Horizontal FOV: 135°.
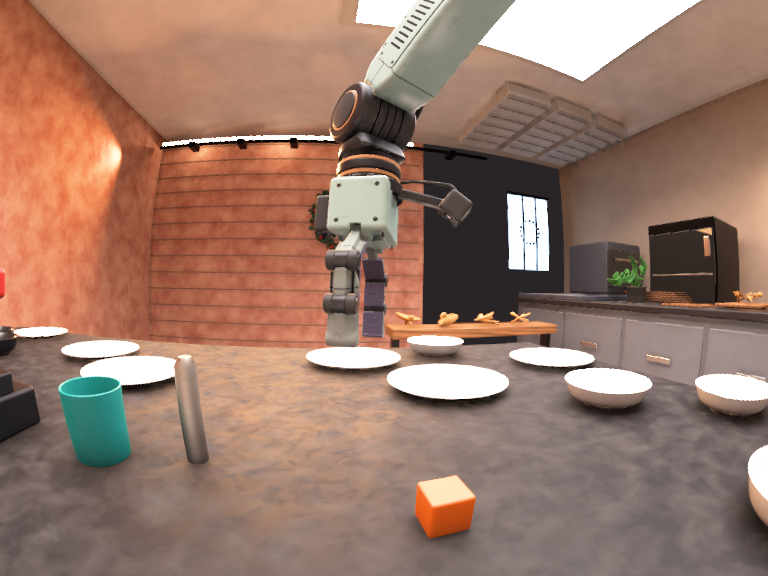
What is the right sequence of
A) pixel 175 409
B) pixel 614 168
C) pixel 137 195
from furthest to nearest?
pixel 614 168
pixel 137 195
pixel 175 409

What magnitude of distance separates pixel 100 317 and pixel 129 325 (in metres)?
0.644

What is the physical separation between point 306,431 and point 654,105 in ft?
14.549

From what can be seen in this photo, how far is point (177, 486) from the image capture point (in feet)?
0.808

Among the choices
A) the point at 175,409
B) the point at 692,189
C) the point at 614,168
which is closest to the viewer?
the point at 175,409

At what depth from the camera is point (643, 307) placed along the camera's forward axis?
1850 mm

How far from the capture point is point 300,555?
0.618 feet

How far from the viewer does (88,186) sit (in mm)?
2235

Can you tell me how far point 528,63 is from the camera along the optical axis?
7.754 feet

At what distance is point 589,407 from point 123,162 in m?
4.536

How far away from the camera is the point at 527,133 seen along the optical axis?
11.601 ft

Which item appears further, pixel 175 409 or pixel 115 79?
pixel 115 79

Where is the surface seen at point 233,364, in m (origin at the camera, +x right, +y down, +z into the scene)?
(-0.395, 0.201, 0.775)

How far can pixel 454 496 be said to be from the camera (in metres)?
0.226

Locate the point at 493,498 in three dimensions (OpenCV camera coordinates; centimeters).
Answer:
(11.1, 21.3, 26.8)

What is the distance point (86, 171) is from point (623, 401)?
13.341 ft

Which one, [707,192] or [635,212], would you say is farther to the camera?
[635,212]

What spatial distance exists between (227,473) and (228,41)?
320.9cm

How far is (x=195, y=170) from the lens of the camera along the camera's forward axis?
3.847 metres

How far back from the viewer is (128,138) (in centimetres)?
279.9

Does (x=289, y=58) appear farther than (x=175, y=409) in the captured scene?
Yes

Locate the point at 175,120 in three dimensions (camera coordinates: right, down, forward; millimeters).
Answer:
(-2759, -2216, 3282)

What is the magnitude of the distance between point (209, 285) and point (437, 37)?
14.438 feet
